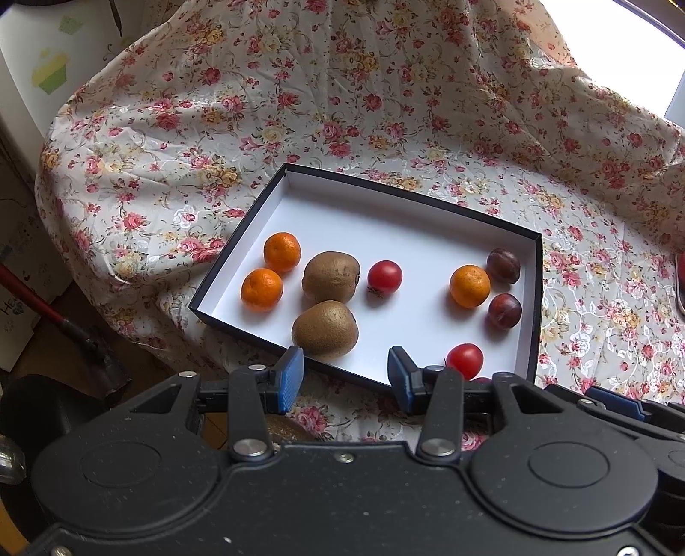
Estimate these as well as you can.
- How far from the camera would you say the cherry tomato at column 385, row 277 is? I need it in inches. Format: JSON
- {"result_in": 11.7}
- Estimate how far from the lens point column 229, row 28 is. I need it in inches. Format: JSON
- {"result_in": 11.0}
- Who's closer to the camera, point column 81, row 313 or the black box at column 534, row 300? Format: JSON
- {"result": "black box at column 534, row 300"}
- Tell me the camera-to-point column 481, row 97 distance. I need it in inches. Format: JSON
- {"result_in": 15.1}
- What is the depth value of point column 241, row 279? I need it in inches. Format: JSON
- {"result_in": 13.0}
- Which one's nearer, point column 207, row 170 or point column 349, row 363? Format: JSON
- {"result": "point column 349, row 363"}
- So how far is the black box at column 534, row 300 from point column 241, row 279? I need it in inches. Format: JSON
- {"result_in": 12.0}
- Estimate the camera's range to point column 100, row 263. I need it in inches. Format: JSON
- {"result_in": 11.0}
